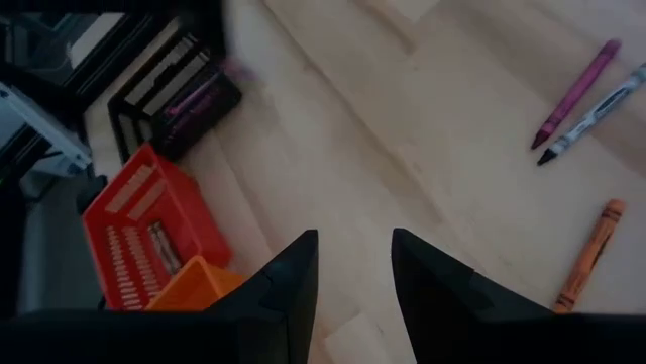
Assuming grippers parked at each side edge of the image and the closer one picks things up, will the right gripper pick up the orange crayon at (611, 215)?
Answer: Yes
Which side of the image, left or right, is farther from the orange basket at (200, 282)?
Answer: Right
